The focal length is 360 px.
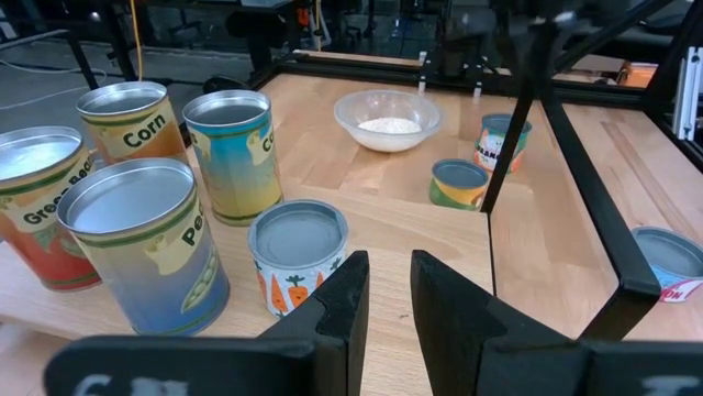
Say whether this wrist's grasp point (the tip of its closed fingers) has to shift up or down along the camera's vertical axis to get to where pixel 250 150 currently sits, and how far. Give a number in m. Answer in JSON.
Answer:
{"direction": "up", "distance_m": 0.059}

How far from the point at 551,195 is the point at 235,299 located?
0.381m

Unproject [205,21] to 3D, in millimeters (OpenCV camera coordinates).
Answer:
(-1479, -1789, 3504)

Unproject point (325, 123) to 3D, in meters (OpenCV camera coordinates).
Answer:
(-0.047, -0.127, 0.579)

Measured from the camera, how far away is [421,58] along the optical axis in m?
0.800

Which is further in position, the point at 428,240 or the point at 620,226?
the point at 428,240

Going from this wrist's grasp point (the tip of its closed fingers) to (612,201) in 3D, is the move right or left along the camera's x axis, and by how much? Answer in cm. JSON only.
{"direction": "right", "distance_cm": 8.5}

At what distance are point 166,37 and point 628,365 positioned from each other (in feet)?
14.322

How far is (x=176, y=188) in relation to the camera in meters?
0.199

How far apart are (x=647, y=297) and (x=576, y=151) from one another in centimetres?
7.8

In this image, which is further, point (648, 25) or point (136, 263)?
point (648, 25)

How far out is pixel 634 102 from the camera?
0.644m

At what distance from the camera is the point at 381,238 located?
0.307 metres

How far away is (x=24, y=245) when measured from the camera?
0.224 m

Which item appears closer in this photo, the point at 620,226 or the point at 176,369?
the point at 176,369

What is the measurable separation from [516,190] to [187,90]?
3136 mm

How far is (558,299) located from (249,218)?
0.281m

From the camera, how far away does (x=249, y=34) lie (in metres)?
2.232

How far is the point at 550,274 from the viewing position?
1.098 feet

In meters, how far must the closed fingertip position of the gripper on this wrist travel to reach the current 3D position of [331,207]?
0.139

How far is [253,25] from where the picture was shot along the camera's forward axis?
216.9 cm

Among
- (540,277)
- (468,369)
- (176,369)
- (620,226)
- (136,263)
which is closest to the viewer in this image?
(176,369)

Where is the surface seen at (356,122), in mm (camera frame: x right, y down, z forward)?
(3, -118, 531)

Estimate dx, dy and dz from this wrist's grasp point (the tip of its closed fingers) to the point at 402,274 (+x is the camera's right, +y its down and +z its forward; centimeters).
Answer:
(2.7, 3.7, 16.7)

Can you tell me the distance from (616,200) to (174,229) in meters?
0.478

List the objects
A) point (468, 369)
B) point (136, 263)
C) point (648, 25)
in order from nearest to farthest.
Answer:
point (468, 369) < point (136, 263) < point (648, 25)

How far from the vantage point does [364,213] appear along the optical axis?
0.332m
